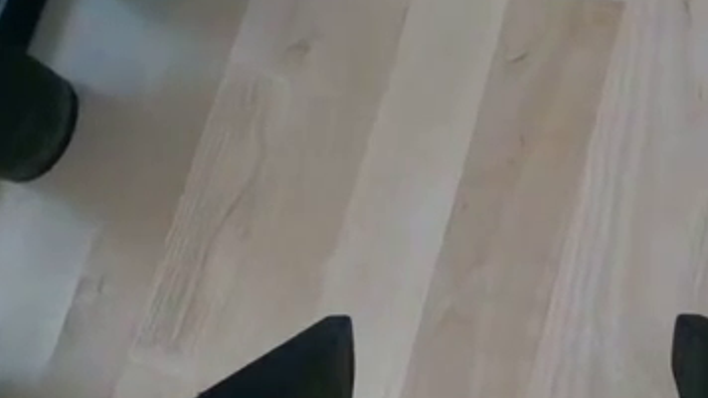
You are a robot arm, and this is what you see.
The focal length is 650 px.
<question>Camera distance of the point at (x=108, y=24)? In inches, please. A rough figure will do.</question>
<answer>16</answer>
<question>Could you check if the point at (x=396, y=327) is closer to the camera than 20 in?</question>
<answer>Yes</answer>
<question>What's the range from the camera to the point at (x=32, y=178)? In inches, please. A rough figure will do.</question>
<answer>15</answer>
